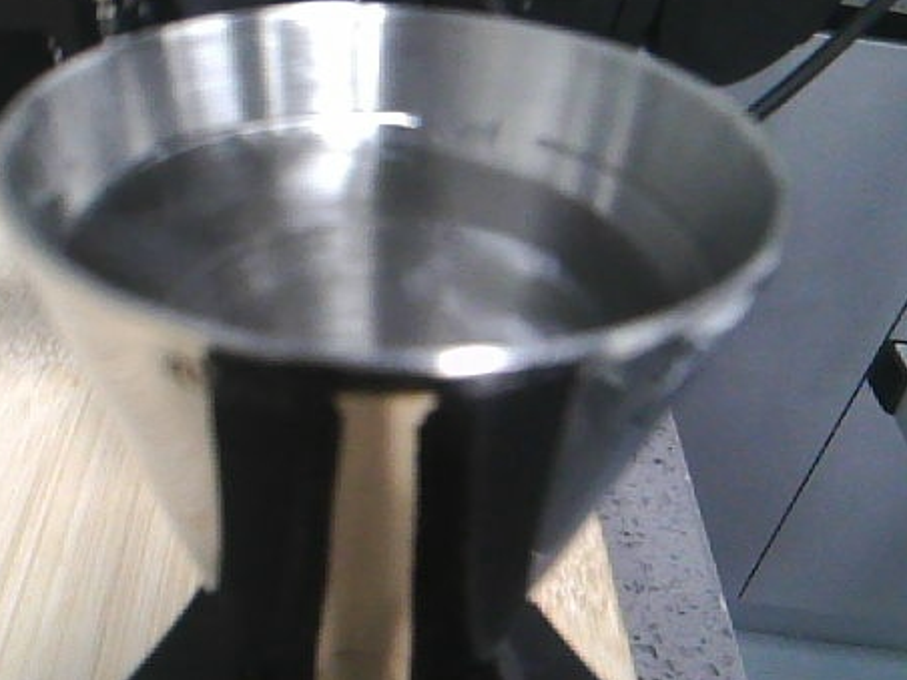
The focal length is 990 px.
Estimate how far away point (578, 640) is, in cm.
19.1
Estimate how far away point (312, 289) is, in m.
0.10
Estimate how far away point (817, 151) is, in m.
0.78
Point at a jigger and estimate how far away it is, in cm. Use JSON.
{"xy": [388, 269], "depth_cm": 10.3}
